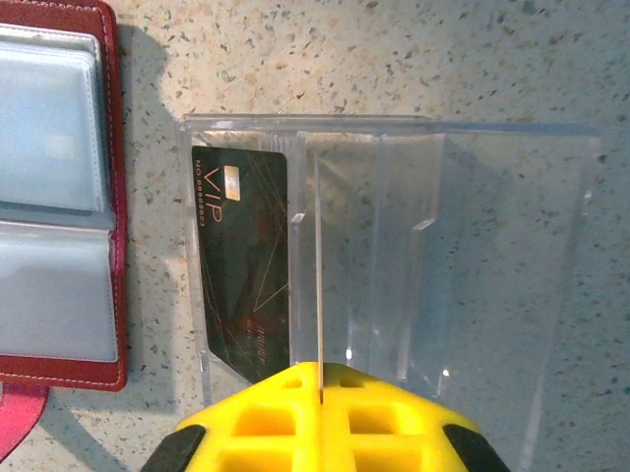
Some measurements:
<question>Tell me whether the holder at (111, 197) is left or right of the black VIP credit card in the image.</question>
<answer>Left</answer>
<question>Would the fingertips go beyond being level with the holder at (111, 197) if the gripper moved 10 cm the way it points? (Y/N)</question>
<answer>Y</answer>
<question>Hey, if I want the gripper to keep clear of the holder at (111, 197), should it head down or up in the picture?</question>
<answer>Down</answer>
